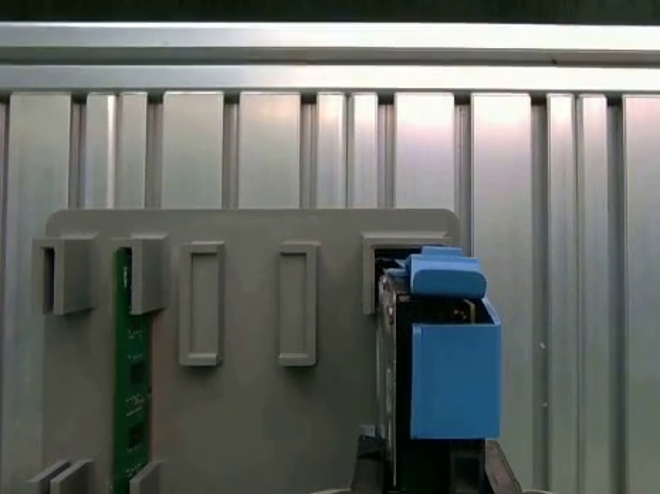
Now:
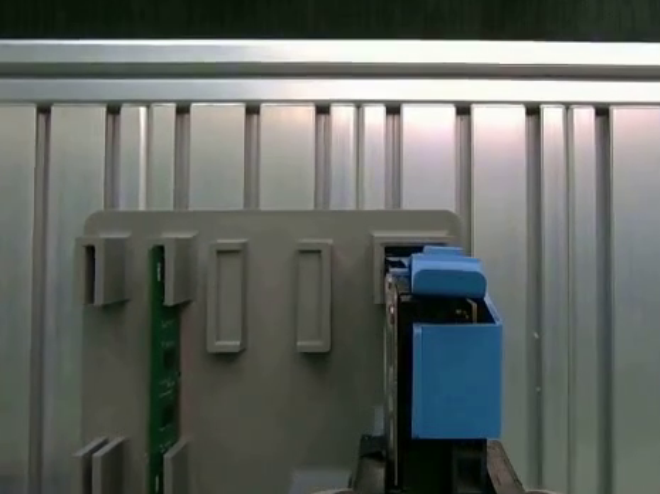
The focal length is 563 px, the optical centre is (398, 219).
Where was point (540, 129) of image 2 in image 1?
[546, 121]
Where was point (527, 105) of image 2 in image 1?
[532, 94]
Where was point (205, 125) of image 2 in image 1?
[179, 116]
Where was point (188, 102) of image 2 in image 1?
[161, 91]
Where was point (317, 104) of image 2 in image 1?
[302, 92]
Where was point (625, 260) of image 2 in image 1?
[639, 263]
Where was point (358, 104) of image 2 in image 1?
[347, 92]
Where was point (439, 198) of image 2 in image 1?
[436, 195]
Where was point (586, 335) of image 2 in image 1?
[597, 346]
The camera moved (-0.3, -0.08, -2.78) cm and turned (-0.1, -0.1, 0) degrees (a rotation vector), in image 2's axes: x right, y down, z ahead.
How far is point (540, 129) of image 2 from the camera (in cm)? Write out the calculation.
Match in image 1: (546, 121)
Lens distortion: small
With the camera's turn undone = (546, 121) rotated by (0.1, 0.1, 0) degrees = (547, 120)
Parallax in y = 120 - 129 = -9 px, too small to triangulate
Depth by eye ≈ 32.1 cm
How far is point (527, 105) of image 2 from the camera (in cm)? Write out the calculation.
Match in image 1: (532, 94)
Lens distortion: small
With the camera's turn undone = (532, 94) rotated by (0.1, 0.1, 0) degrees = (533, 93)
Parallax in y = 93 - 105 = -12 px
Pixels from centre = 93 - 219 = -126 px
Depth = (focal length · move down - pixels from centre · move ahead) / parallax = (563 · (-0.08) - (-126) · (-2.78)) / (-12) = (-45.04 - 350.28) / (-12) = -395.32 / (-12) = 32.9 cm
